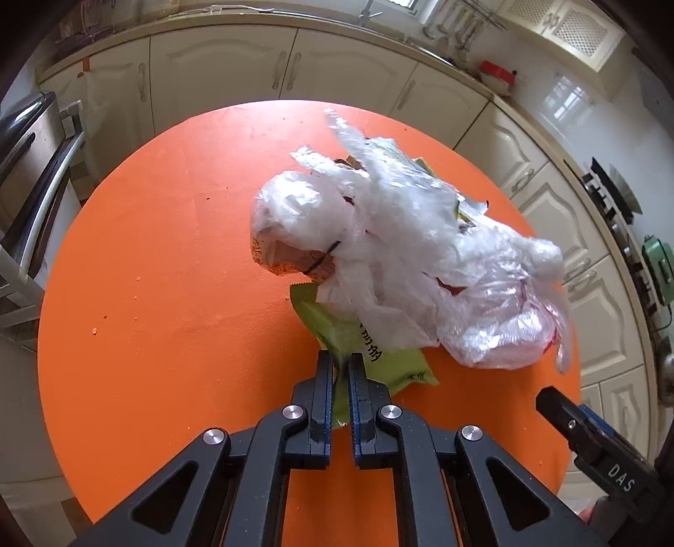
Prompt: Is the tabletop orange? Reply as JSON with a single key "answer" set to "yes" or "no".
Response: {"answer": "yes"}

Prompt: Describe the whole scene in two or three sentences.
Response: A black two-fingered gripper reaches over a round orange table holding a heap of crumpled, see-through plastic bags with items inside and a green packet next to them. Behind the table is a kitchen with cream-coloured cabinets, a curved countertop and utensils hanging on the wall. A stove with cookware on it is at the right.

Prompt: From the camera, how far is the orange counter @ (169, 274)?
Response: 0.164 m.

Prompt: How far is it from the spot at (287, 128) over to the orange counter @ (169, 274)?
Response: 0.209 m.

Prompt: How far is the spot at (405, 431) from where the picture was taken?
Response: 0.066 m.

Prompt: Work out how far the spot at (187, 369) is from the camera's viewpoint.
Response: 0.141 m.

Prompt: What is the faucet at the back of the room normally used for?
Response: Supplying water at the sink

